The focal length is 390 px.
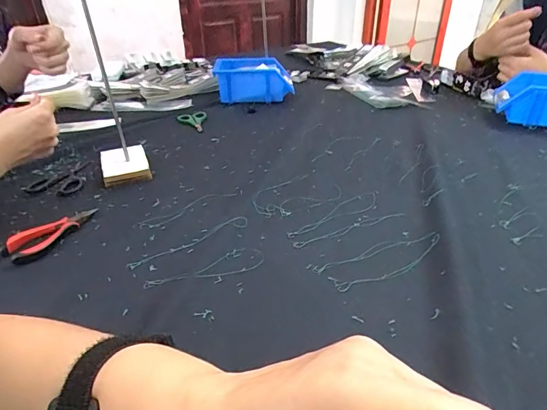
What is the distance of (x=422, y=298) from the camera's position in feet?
1.255

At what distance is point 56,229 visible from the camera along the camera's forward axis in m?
0.483

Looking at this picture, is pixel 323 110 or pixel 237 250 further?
pixel 323 110

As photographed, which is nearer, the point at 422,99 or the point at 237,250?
the point at 237,250

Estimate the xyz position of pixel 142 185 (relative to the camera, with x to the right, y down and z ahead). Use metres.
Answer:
(-0.199, -0.029, 0.589)

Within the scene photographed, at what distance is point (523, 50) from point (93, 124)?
92.8cm

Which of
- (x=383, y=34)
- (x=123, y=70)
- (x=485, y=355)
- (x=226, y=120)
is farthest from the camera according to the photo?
(x=383, y=34)

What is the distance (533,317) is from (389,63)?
2.797ft

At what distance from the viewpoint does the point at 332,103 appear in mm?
897

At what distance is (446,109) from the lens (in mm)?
866

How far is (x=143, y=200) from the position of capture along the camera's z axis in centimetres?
55.3

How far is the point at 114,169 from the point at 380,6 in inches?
93.49

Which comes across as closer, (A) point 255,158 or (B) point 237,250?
(B) point 237,250

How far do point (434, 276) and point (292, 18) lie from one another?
2422mm

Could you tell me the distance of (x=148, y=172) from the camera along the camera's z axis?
60.1 centimetres

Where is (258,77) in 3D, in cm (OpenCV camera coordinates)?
(-3.5, -29.0, 88.0)

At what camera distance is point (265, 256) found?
447 millimetres

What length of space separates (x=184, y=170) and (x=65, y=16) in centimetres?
155.2

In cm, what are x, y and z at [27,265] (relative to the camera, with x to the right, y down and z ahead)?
(-28.2, 7.0, 44.5)

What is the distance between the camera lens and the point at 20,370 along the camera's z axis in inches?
9.27

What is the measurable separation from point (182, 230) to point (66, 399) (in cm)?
30.5

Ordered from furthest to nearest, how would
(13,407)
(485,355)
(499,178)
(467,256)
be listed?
1. (499,178)
2. (467,256)
3. (485,355)
4. (13,407)

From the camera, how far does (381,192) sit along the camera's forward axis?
56.4 centimetres
